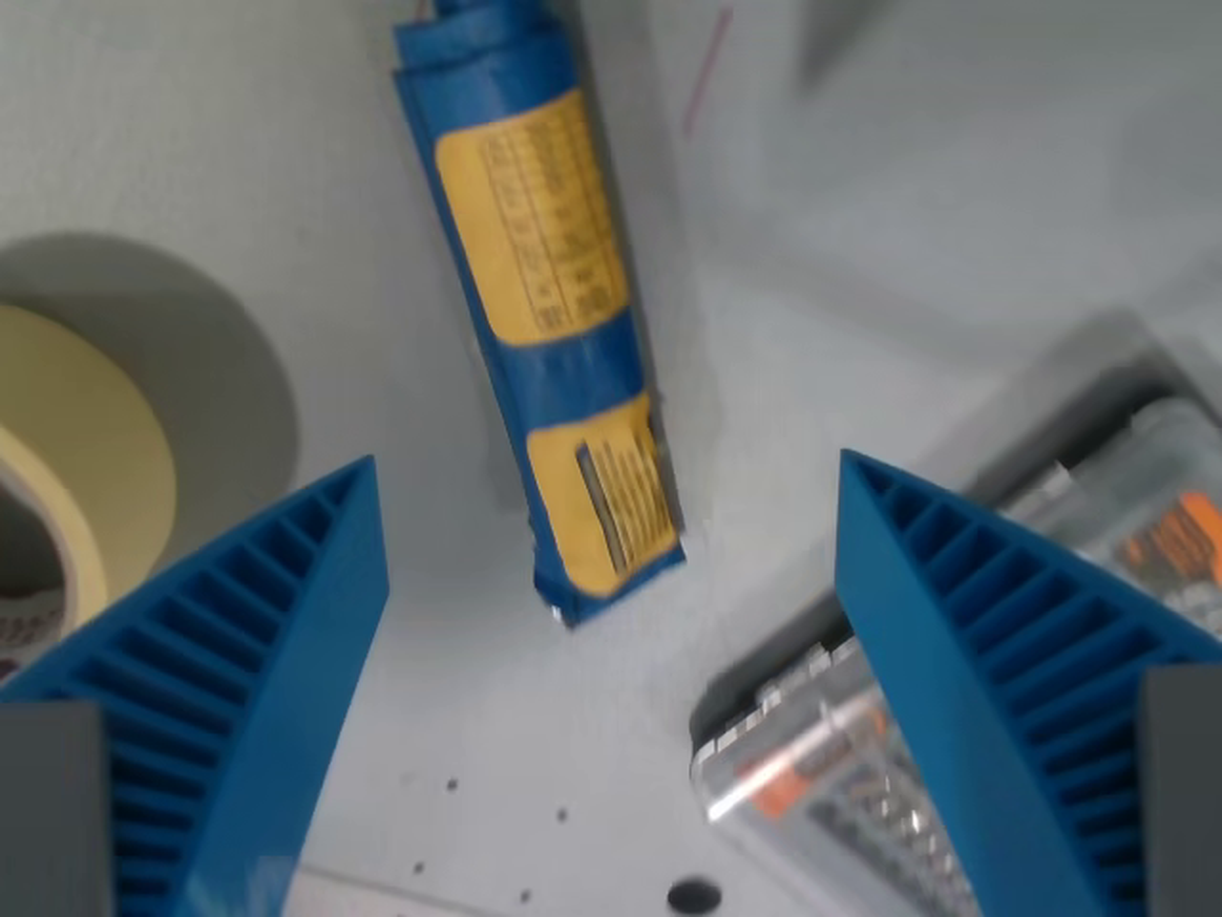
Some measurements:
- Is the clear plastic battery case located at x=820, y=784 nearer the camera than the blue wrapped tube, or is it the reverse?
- The blue wrapped tube is the nearer one.
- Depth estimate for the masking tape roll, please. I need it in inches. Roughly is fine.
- Around 11 inches.
